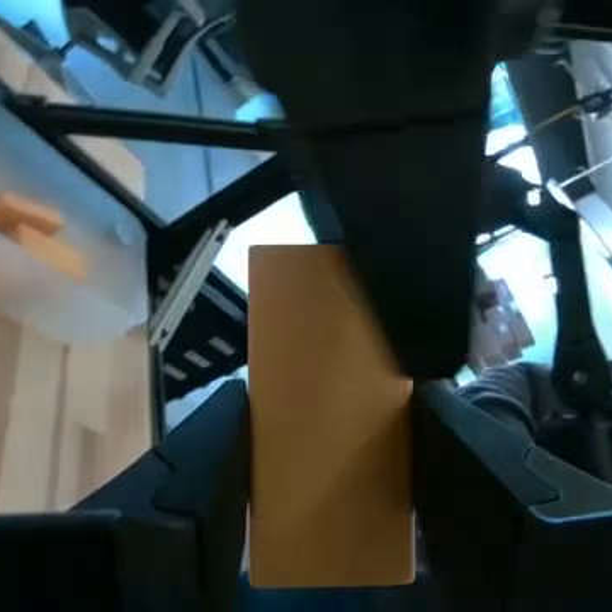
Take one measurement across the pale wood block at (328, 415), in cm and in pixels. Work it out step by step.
True size ≈ 2.7 cm
Opposite edges: (251, 416), (407, 415)
Apparent size = √((407 − 251)² + (416 − 415)²) = 156 px
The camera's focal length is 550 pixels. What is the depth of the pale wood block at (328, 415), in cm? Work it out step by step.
Depth = focal length × true size / apparent size = 550 × 2.7 / 156 = 9.5 cm
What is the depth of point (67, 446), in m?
0.400
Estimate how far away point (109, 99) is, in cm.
209.9
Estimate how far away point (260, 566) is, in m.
0.090
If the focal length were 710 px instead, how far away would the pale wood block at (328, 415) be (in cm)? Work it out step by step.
Depth = focal length × true size / apparent size = 710 × 2.7 / 156 = 12.3 cm
